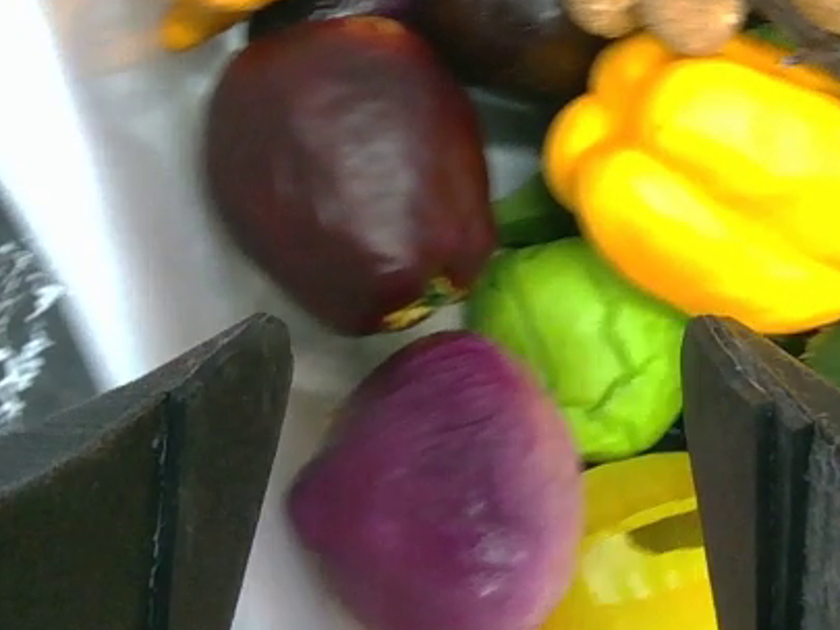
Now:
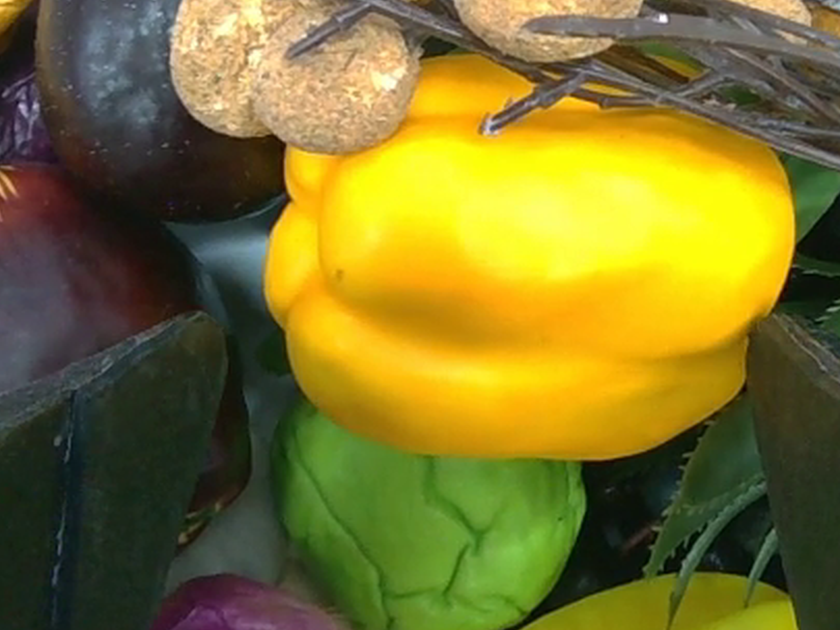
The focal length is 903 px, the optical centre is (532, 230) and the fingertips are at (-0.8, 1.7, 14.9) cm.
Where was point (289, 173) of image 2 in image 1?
[601, 70]
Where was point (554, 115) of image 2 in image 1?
[808, 76]
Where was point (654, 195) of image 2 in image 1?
out of view
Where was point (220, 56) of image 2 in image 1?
out of view
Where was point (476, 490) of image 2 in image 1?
[637, 340]
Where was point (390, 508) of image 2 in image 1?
[574, 336]
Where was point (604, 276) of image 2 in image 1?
[813, 186]
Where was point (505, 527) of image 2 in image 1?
[650, 374]
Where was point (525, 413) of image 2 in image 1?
[729, 265]
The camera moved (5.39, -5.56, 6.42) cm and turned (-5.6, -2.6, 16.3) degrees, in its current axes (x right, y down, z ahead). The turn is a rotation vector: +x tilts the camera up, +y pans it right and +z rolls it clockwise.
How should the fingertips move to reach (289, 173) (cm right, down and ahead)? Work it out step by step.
In image 1: (601, 70)
Lens distortion: small
With the camera's turn undone = (601, 70) rotated by (5.6, 2.6, -16.3) degrees = (582, -42)
Disparity in x = 582 - 289 = 293 px
Pixels from centre = 582 - 532 = 50 px
Depth = (focal length * move right - pixels from centre * move ahead) / disparity = (903 * 5.39 - 50 * 6.42) / 293 = (4867.17 - 321) / 293 = 4546.17 / 293 = 15.5 cm
Right of the camera = (x - centre x) * depth / focal length = (289 - 532) * 15.5 / 903 = -4.2 cm
Down from the camera = (y - centre y) * depth / focal length = (173 - 230) * 15.5 / 903 = -1.0 cm
Offset = (right, down, depth) - fingertips = (-4.2, -1.0, 15.5) - (-0.8, 1.7, 14.9) = (-3.4, -2.7, 0.6) cm
Is that point where the fingertips would close? no
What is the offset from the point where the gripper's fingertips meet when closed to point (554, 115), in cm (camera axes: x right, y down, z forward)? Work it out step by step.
In image 1: (808, 76)
Lens distortion: small
With the camera's turn undone = (808, 76) rotated by (5.6, 2.6, -16.3) degrees = (791, -99)
Disparity in x = 791 - 554 = 237 px
Pixels from centre = 791 - 532 = 259 px
Depth = (focal length * move right - pixels from centre * move ahead) / disparity = (903 * 5.39 - 259 * 6.42) / 237 = (4867.17 - 1662.78) / 237 = 3204.39 / 237 = 13.5 cm
Right of the camera = (x - centre x) * depth / focal length = (554 - 532) * 13.5 / 903 = 0.3 cm
Down from the camera = (y - centre y) * depth / focal length = (115 - 230) * 13.5 / 903 = -1.7 cm
Offset = (right, down, depth) - fingertips = (0.3, -1.7, 13.5) - (-0.8, 1.7, 14.9) = (1.1, -3.4, -1.4) cm
Is that point where the fingertips would close? no
